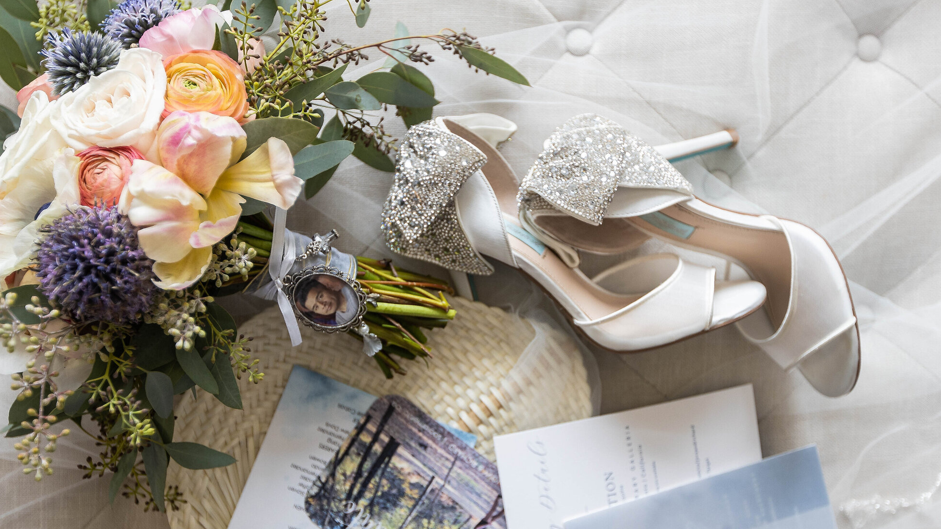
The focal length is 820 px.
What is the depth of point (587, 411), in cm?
51.7
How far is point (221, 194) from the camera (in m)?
0.378
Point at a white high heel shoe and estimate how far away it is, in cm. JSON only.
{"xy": [487, 221], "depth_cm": 49.0}
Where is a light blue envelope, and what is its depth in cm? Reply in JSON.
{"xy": [696, 526], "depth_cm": 51.1}
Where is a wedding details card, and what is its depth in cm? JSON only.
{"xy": [282, 528], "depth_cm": 50.9}
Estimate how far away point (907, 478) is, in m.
0.499
